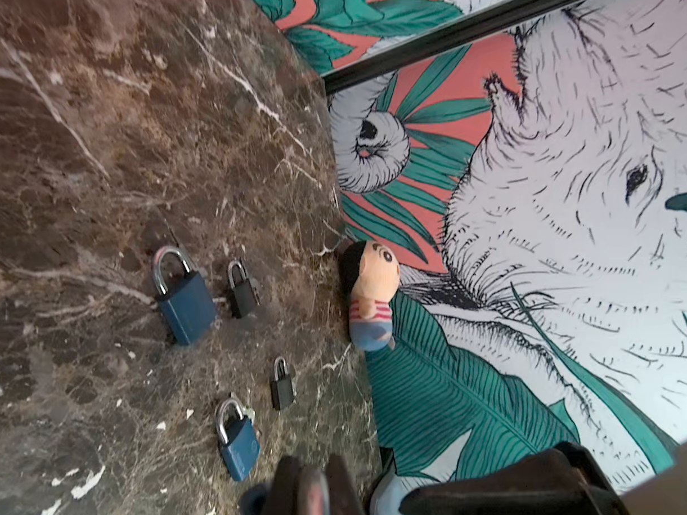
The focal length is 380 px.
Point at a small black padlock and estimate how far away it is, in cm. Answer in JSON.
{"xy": [243, 295], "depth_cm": 37.2}
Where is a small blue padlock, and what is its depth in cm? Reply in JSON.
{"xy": [187, 307], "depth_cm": 29.3}
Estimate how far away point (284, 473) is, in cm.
8.5
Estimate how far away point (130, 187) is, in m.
0.281
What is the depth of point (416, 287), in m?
0.752
